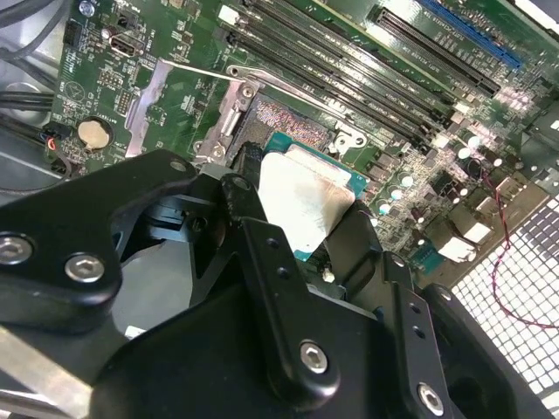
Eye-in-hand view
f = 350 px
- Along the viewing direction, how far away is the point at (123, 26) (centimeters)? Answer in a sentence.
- The range from the camera to the point at (123, 26) is 19.4cm.
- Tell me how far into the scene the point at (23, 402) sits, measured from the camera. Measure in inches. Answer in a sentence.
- In camera coordinates, the point at (23, 402) has a depth of 5.5in.
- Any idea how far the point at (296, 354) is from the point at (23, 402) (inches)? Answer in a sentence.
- The direct distance between the point at (296, 354) and the point at (23, 402) works out to 5.6in.
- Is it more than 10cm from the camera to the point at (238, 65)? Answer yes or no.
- yes
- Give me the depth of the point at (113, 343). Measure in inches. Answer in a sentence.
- In this image, the depth of the point at (113, 343) is roughly 2.4in.
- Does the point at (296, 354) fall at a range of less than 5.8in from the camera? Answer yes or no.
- yes
